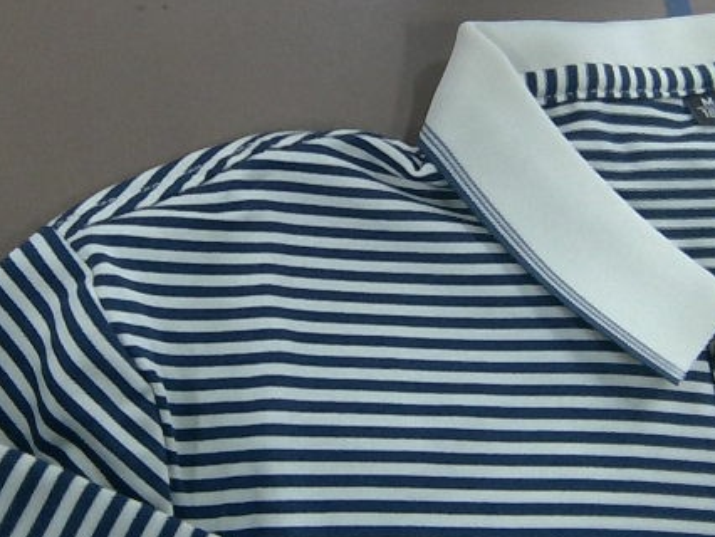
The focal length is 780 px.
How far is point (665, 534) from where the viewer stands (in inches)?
8.75

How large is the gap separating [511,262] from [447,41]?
0.08m

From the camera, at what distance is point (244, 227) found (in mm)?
217

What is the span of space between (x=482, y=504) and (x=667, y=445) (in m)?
0.06

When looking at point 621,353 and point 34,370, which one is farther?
point 621,353

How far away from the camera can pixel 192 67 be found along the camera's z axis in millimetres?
234

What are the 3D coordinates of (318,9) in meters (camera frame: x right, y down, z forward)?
(-0.013, -0.084, 0.250)

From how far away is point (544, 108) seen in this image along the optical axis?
254 mm

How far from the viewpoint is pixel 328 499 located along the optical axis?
0.20m

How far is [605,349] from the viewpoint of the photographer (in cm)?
23.3

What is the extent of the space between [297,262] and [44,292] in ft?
0.22

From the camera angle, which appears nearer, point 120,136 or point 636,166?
point 120,136

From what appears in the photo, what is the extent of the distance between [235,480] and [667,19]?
213mm

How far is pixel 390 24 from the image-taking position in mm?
254

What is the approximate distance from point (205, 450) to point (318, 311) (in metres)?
0.05

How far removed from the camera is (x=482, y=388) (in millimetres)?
222

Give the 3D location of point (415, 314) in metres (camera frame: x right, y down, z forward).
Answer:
(0.016, 0.013, 0.223)

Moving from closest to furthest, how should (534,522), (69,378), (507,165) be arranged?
(69,378)
(534,522)
(507,165)

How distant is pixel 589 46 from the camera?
26.2 centimetres

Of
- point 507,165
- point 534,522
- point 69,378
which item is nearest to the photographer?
point 69,378

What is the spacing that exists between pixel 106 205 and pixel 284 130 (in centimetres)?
5.9

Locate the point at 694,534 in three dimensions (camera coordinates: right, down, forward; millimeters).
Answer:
(92, 73, 224)

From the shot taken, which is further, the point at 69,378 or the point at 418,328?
the point at 418,328
